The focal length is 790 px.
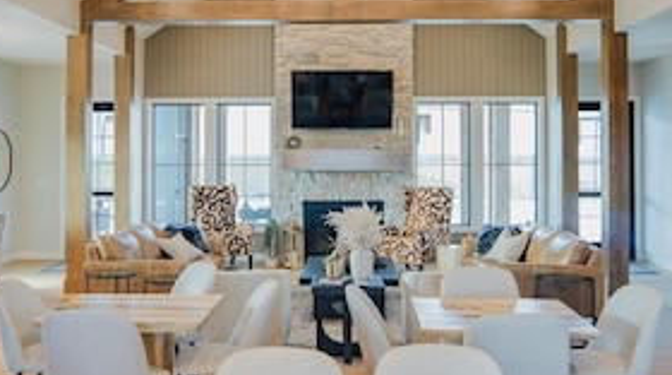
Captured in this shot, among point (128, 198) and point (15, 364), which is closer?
point (15, 364)

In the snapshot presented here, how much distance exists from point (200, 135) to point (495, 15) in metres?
4.87

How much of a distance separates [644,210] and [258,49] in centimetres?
614

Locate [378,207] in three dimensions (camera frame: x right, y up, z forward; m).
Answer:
(0.56, -0.27, 10.49)

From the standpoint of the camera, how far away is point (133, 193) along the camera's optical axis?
10.7 metres

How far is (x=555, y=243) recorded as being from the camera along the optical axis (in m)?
6.86

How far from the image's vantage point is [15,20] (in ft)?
25.1

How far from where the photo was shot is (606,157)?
831 cm

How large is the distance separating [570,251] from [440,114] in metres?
5.11

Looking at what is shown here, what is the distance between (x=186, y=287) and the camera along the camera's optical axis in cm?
457

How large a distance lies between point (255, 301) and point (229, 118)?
7815 mm

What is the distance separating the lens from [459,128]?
11.4 m

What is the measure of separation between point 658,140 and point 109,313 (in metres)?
9.62

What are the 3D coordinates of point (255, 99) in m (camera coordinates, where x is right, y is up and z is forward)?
(-1.17, 1.27, 11.37)

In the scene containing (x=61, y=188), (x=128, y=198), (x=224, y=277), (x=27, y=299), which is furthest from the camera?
(x=61, y=188)

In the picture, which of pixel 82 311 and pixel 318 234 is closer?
pixel 82 311

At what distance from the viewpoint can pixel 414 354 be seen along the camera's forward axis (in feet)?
7.70

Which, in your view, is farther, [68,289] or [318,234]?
[318,234]

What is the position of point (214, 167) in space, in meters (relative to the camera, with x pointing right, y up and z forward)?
(-1.76, 0.30, 11.33)

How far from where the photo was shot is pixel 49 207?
11.8m

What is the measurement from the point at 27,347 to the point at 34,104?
849 cm

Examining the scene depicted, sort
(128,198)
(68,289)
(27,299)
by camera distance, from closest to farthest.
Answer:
(27,299), (68,289), (128,198)

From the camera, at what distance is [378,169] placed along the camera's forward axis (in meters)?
10.4
